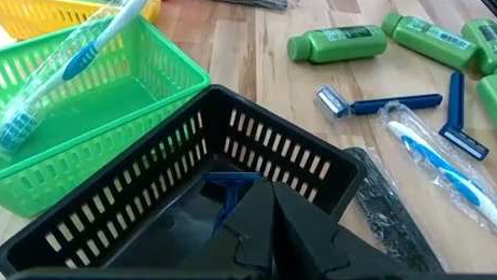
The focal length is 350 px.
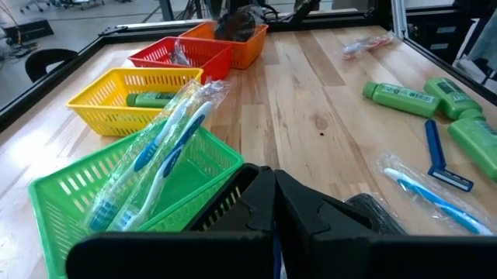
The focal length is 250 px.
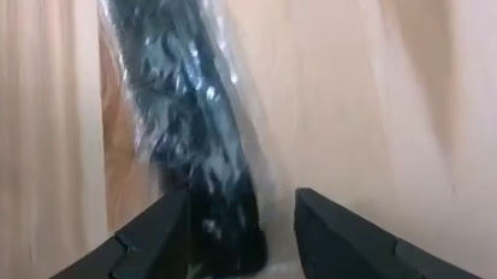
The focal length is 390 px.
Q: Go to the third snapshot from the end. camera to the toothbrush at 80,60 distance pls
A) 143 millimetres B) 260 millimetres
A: B
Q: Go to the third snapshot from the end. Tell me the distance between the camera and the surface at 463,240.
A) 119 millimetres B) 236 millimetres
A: B
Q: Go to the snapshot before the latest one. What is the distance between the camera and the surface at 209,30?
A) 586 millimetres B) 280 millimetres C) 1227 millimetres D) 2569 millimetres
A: A
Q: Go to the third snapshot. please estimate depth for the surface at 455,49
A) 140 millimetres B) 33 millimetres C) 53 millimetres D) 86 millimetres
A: A
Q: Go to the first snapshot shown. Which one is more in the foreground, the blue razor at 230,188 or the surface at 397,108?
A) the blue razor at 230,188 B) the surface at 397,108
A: A
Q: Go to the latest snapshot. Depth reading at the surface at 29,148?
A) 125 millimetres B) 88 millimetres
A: A
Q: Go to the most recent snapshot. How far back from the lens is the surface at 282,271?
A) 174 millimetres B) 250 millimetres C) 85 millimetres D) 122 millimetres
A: D
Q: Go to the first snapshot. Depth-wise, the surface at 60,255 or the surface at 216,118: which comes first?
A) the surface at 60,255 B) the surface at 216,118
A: A
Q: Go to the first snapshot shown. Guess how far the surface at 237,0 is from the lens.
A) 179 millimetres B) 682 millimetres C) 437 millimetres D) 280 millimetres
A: C
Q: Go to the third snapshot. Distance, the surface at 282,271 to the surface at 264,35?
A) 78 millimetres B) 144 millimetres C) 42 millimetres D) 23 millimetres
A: A
